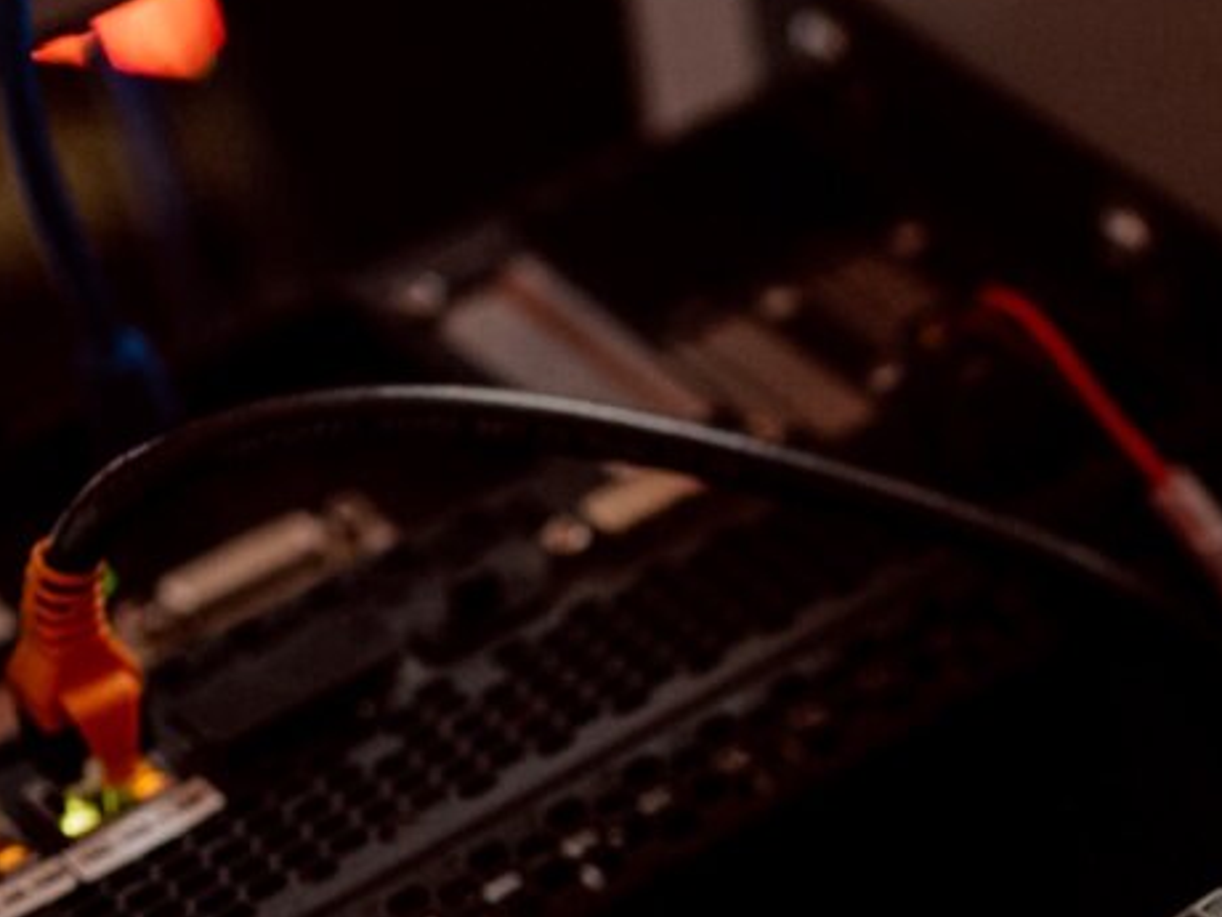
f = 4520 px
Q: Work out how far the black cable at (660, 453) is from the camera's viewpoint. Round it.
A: 60 cm
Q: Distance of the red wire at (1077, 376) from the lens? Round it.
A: 66 cm
